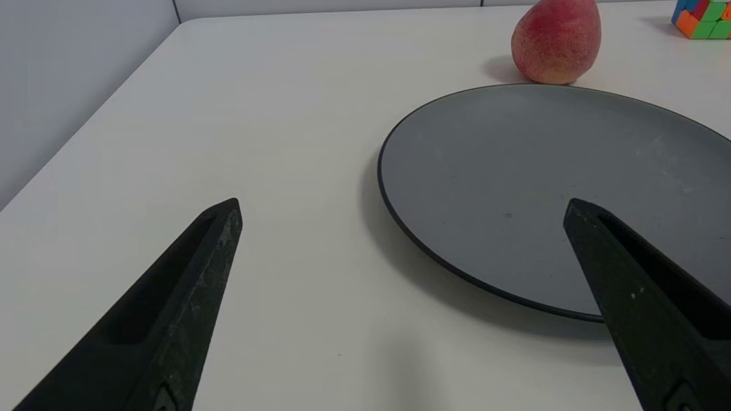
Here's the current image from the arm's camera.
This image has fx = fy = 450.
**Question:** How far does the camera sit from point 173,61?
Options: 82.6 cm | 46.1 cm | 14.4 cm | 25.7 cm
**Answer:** 46.1 cm

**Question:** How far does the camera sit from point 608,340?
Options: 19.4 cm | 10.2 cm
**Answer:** 19.4 cm

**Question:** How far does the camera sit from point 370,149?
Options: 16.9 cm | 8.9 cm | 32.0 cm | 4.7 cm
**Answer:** 32.0 cm

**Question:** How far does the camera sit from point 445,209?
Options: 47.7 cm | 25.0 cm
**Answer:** 25.0 cm

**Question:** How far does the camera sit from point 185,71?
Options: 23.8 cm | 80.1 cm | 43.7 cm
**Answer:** 43.7 cm

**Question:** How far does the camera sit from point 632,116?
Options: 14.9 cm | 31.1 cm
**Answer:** 31.1 cm

